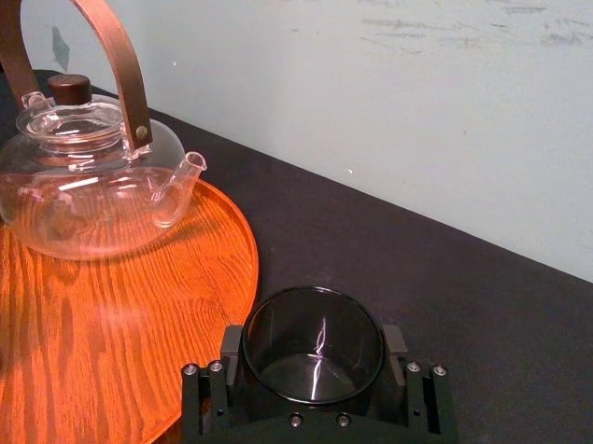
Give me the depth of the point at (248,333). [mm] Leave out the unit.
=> 173
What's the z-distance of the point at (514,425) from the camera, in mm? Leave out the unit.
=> 195
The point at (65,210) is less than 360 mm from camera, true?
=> yes
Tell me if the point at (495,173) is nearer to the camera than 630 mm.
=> yes
